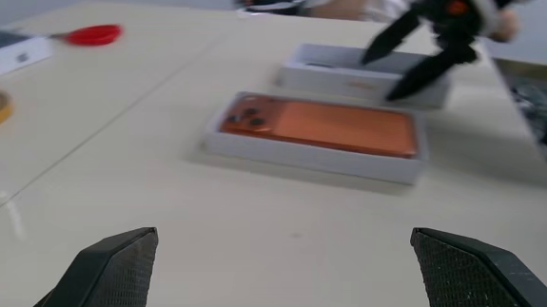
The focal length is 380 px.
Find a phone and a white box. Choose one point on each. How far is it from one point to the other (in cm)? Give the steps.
Phone: at (361, 129), depth ≈ 31.0 cm
White box: at (317, 158), depth ≈ 29.3 cm
Difference across the image ≈ 4.7 cm
Depth difference = 31.0 - 29.3 = 1.7 cm
Total distance = sqrt(difference across the image^2 + depth difference^2) = sqrt(4.7^2 + 1.7^2) = 5.0 cm
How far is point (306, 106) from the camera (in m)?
0.342
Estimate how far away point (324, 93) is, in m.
0.423
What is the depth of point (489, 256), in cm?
7.4
